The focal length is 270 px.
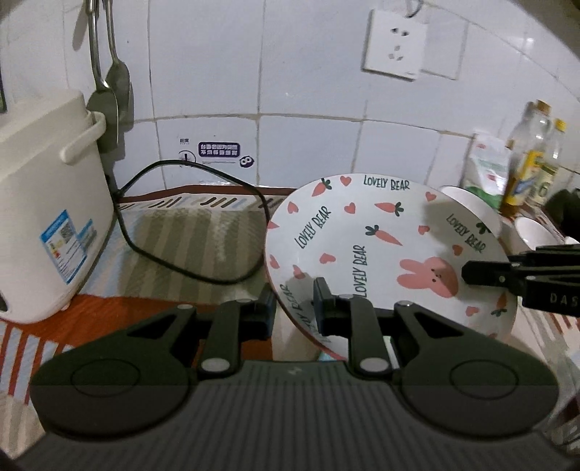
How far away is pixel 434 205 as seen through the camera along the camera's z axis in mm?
230

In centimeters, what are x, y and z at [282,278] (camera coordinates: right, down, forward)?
(-0.6, 3.3, 15.8)

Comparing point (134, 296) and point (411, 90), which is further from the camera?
point (411, 90)

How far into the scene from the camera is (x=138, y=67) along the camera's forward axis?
0.918ft

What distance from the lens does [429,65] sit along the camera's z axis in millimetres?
316

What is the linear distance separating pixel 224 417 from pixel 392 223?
0.717 feet

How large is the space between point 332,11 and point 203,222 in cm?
33.3

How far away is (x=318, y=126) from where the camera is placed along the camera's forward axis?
1.228 ft

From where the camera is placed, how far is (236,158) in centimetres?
39.4

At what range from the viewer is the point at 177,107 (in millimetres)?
329

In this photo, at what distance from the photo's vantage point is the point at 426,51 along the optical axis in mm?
301

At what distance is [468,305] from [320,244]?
12.6 cm

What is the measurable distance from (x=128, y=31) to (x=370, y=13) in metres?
0.324

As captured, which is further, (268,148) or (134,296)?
(268,148)

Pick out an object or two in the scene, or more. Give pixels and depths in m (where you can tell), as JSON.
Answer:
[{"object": "white rice cooker", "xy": [47, 225]}, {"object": "wall socket", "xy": [395, 47], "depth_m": 0.294}, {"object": "white plate", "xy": [381, 246], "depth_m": 0.211}]

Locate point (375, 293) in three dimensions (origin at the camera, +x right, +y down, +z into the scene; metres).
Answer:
(0.057, 0.048, 0.176)

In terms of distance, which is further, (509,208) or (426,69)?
(509,208)

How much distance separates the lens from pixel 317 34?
0.939ft
